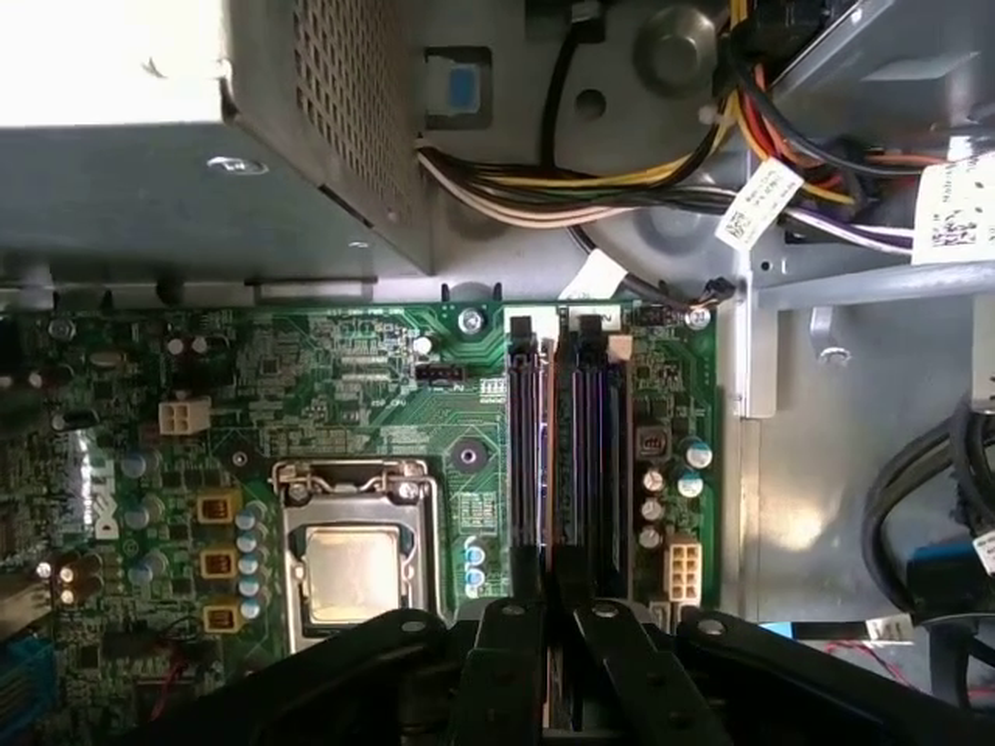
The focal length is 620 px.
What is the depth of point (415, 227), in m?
0.169
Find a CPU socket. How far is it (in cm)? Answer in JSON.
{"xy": [361, 519], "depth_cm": 19.8}
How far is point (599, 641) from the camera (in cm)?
10.3
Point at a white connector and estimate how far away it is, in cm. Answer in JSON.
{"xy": [181, 418], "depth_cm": 18.9}
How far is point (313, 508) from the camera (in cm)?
19.8
